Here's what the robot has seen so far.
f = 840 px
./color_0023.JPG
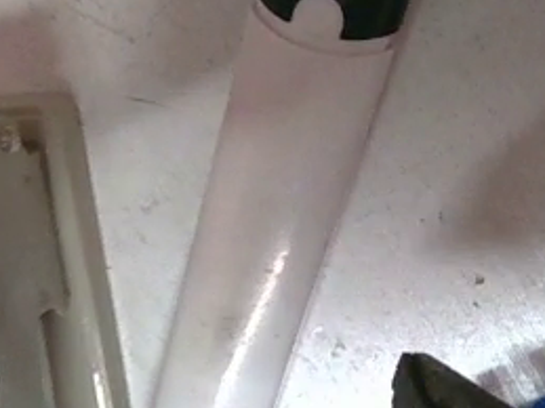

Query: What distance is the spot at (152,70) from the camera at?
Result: approximately 7.2 inches
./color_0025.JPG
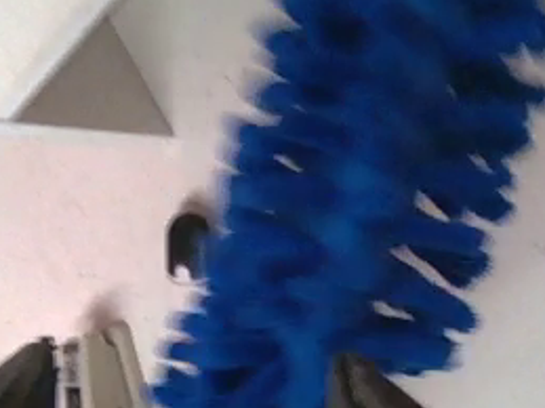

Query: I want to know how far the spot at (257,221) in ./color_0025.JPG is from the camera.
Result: approximately 7.3 inches
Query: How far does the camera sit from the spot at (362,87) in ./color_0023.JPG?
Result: approximately 6.1 inches
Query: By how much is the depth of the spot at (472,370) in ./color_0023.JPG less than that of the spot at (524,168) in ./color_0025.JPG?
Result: 7.0 inches
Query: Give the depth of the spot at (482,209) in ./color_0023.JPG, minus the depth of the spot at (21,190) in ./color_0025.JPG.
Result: -13.9 inches
